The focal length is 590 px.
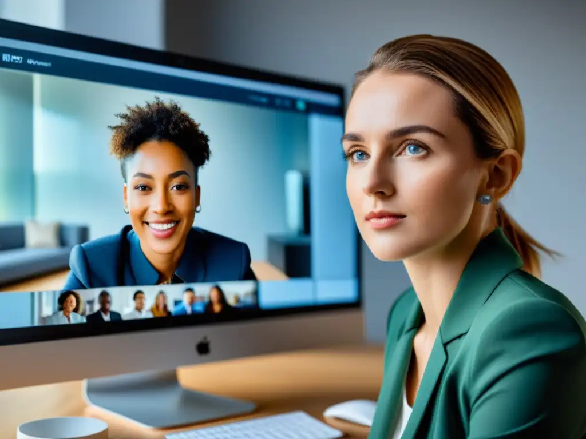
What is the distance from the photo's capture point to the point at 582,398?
1.60ft

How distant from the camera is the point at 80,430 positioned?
28.0 inches

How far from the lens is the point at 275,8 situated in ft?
4.63

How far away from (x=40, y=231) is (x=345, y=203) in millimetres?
522

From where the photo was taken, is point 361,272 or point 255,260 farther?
point 361,272

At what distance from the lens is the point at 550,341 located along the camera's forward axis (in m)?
0.48

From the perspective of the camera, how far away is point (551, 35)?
1350 millimetres

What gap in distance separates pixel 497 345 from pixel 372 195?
0.18m

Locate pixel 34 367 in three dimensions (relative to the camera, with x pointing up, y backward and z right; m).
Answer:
(-0.19, -0.75, -0.33)

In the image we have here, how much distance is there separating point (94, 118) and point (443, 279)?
1.64 ft

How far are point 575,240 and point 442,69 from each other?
0.94 metres

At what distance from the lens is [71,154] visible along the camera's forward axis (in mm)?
789

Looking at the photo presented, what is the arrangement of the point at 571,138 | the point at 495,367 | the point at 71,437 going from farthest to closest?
the point at 571,138 → the point at 71,437 → the point at 495,367

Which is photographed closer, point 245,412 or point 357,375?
point 245,412

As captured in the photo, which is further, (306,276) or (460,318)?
(306,276)

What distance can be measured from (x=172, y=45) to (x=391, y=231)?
100cm

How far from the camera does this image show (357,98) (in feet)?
2.03

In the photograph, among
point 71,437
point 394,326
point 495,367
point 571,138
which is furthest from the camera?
point 571,138

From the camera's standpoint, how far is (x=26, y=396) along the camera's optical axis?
0.97 meters

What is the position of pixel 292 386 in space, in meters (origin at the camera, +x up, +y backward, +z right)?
(-0.29, -1.03, 0.00)

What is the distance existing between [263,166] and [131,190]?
0.77 ft

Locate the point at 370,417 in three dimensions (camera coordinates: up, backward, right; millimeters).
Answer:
(-274, -822, 107)

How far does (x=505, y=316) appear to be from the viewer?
50 centimetres
